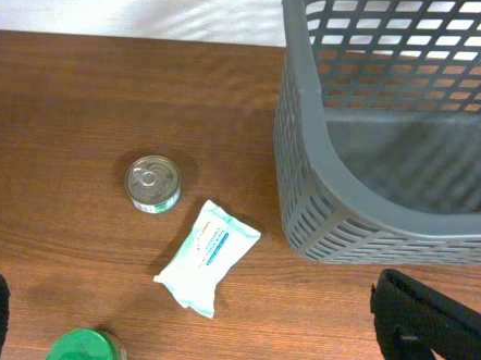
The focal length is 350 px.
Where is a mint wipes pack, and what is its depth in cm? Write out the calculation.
Position in the image: (220, 240)
Opposite edges: (179, 303), (234, 218)
Size in the image = √((234 − 179)² + (303 − 218)²) = 101 px
Physical size ≈ 12.7 cm
Distance = focal length × physical size / size in the image = 350 × 12.7 / 101 = 44.0 cm
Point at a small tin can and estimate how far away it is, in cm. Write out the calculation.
Position in the image: (152, 177)
Opposite edges: (152, 156), (152, 212)
Size in the image = 212 − 156 = 56 px
Physical size ≈ 7.9 cm
Distance = focal length × physical size / size in the image = 350 × 7.9 / 56 = 49.4 cm
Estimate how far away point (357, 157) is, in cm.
51.7
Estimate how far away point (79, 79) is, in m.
0.608
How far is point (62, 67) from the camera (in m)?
0.621
